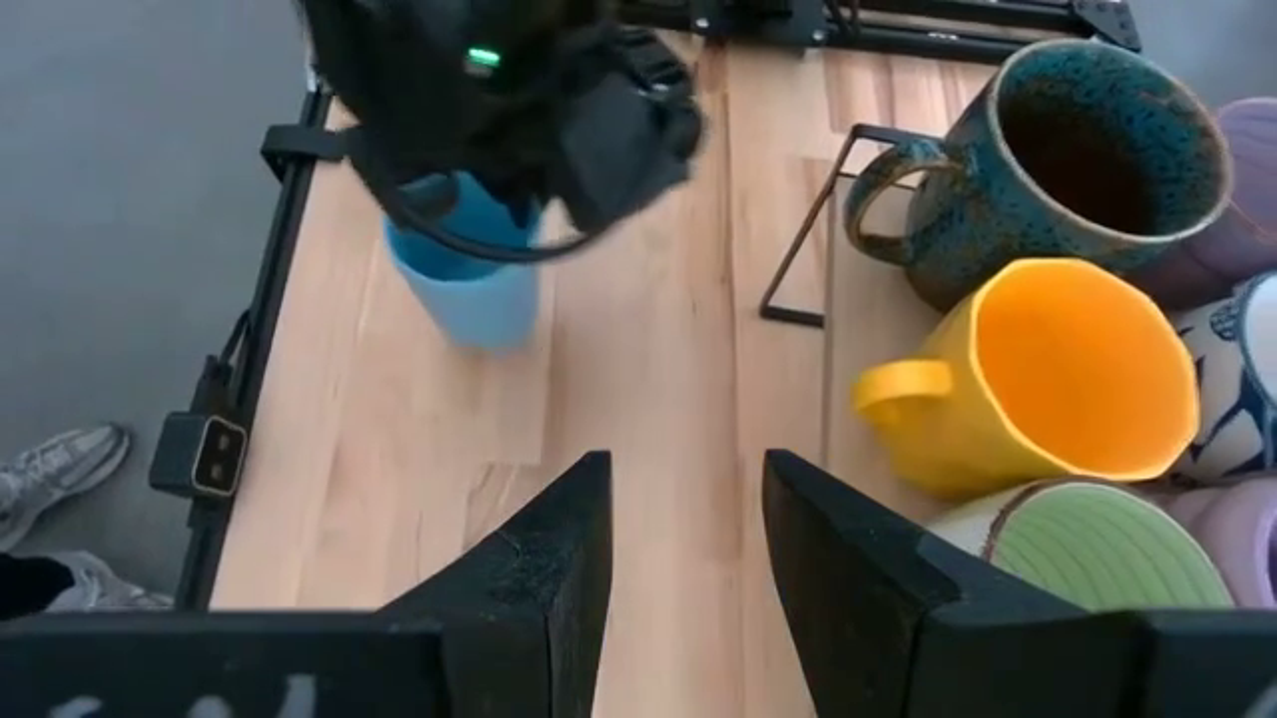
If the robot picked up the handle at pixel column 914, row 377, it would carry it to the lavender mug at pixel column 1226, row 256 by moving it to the right in the frame.
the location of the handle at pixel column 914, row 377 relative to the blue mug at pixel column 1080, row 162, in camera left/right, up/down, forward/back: 10 centimeters to the left, 10 centimeters down and 5 centimeters back
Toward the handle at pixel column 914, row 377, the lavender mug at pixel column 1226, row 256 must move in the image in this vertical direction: down.
